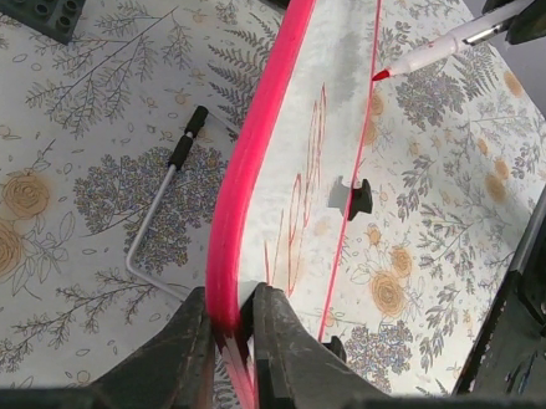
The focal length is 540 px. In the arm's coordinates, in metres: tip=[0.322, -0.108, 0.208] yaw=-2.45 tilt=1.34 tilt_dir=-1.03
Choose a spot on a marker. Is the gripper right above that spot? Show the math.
Marker: at (470, 34)
Spot straight below the gripper: (62, 387)
Gap right in the picture ≈ 0.088 m
Gap up in the picture ≈ 0.117 m
Picture right, in the arm's axes = (cos(yaw), sin(yaw)) = (cos(-2.45), sin(-2.45)) = (-0.770, -0.638)
Picture up, in the arm's axes = (-sin(yaw), cos(yaw)) = (0.638, -0.770)
Move = gap right × picture right + gap up × picture up = 0.088 × (-0.770, -0.638) + 0.117 × (0.638, -0.770) = (0.007, -0.146) m
New position = tip + move = (0.322, -0.108) + (0.007, -0.146) = (0.329, -0.254) m
Distance to move = √(0.007² + (-0.146)²) = 0.146 m
Lined up (within 0.02 m)? 0.146 ≥ 0.02, so no
